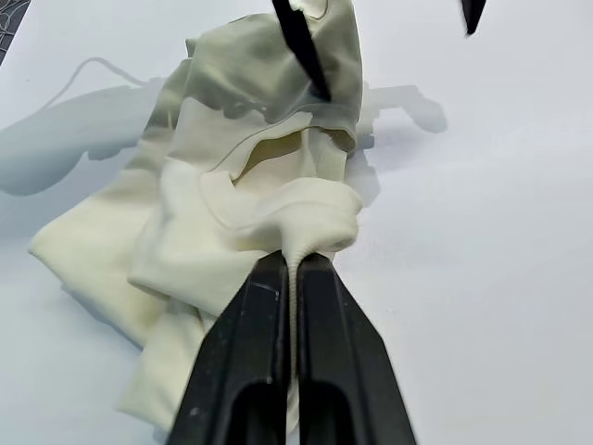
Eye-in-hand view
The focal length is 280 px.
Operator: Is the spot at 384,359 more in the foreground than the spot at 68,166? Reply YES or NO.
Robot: YES.
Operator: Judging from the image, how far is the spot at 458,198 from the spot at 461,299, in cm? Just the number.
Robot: 6.9
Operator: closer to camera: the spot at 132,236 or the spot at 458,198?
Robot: spot at 132,236
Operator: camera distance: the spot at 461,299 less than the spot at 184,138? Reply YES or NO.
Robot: YES.
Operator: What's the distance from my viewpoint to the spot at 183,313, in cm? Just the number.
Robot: 13.2
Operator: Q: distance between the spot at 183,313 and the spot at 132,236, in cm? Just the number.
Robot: 6.5
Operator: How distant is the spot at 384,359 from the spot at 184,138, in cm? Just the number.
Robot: 18.7
